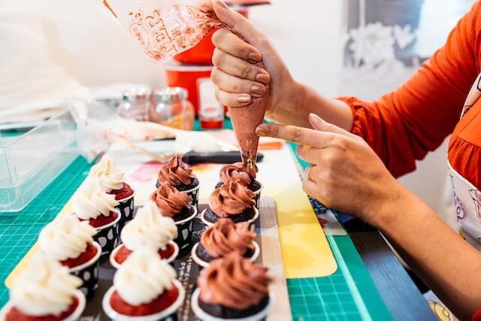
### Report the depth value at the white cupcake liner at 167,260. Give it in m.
about 0.477 m

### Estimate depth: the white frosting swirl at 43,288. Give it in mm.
about 420 mm

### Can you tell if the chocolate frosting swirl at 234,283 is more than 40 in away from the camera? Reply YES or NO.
NO

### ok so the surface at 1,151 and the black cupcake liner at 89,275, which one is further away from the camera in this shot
the surface at 1,151

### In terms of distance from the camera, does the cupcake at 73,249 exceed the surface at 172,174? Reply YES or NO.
NO

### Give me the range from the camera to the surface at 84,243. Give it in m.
about 0.482 m

